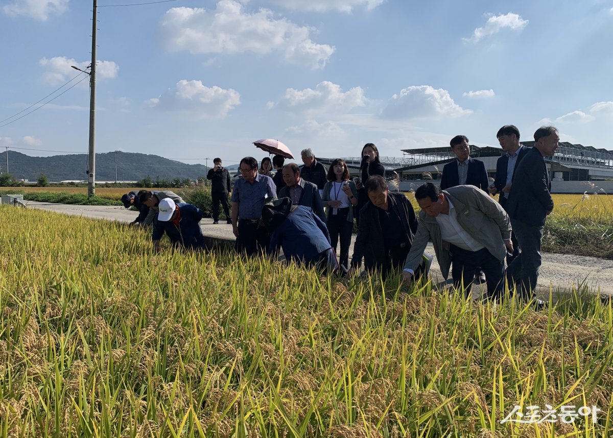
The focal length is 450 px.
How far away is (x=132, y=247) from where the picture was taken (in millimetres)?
5035

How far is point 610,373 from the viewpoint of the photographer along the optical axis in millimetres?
2031

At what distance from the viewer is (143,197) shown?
5.47 m

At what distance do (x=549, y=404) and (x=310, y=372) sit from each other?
0.94 m

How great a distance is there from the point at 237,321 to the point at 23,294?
151 centimetres

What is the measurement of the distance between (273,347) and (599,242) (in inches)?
283

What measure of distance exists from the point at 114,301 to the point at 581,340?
8.80ft

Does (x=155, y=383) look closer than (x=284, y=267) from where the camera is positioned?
Yes

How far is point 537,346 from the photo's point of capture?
2195 millimetres

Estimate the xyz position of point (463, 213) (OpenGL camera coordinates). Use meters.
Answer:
(1.23, 0.04, -3.51)

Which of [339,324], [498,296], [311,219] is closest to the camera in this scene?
[339,324]

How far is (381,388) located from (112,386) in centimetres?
107

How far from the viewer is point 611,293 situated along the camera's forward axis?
3.98 m

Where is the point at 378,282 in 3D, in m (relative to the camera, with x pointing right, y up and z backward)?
(0.56, -0.50, -3.51)

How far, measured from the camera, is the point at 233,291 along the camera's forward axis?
2.86 meters

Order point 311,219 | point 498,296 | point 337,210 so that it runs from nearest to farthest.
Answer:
point 498,296
point 311,219
point 337,210

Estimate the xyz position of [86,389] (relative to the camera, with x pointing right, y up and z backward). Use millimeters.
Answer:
(-839, -648, -1700)

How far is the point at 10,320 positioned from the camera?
2426mm

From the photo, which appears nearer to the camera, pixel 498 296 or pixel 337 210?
pixel 498 296

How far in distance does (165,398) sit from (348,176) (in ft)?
13.9

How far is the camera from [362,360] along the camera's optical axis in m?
1.95

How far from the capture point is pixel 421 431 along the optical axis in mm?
1592
